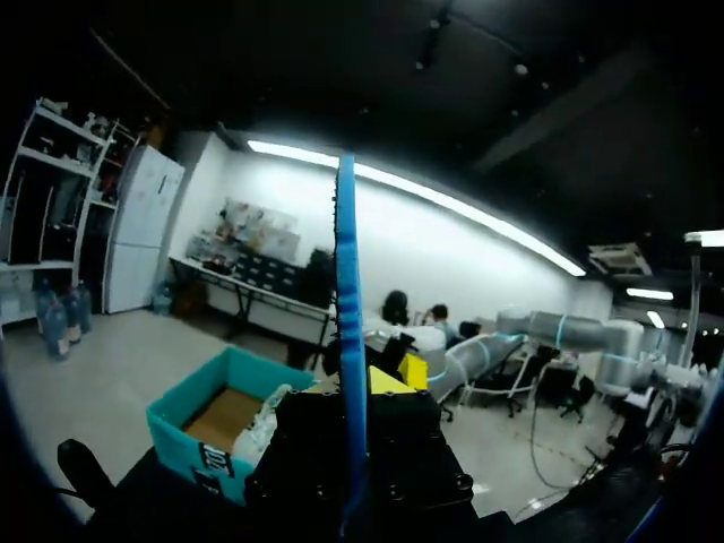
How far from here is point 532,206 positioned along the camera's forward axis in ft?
9.720

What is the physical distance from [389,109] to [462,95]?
963 mm

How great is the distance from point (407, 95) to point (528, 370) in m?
3.616

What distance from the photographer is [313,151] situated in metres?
2.607

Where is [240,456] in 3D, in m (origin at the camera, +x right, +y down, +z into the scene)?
(-0.253, 0.365, 0.338)

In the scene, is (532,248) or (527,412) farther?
(532,248)

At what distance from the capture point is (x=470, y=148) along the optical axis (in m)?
2.532

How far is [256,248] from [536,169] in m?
3.823

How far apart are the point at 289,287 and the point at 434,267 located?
1977mm

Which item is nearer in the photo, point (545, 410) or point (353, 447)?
point (353, 447)

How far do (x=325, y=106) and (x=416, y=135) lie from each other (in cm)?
131.2

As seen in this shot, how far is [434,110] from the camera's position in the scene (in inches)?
86.16

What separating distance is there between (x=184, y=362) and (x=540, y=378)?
4.735 metres

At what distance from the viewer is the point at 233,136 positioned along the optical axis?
269.8 cm

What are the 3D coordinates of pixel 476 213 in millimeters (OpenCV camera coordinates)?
(1525, -881, 2896)

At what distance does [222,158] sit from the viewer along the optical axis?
9.464 feet

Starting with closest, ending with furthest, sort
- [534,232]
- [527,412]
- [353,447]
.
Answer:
[353,447] → [527,412] → [534,232]

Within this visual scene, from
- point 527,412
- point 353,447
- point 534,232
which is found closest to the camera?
point 353,447

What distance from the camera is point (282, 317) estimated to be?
10.152 feet

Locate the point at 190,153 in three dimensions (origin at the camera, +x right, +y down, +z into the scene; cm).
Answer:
(-239.7, -173.2, 231.8)

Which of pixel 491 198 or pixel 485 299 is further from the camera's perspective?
pixel 485 299

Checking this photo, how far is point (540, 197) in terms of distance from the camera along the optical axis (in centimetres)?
278.4

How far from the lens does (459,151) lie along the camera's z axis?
276.3 cm
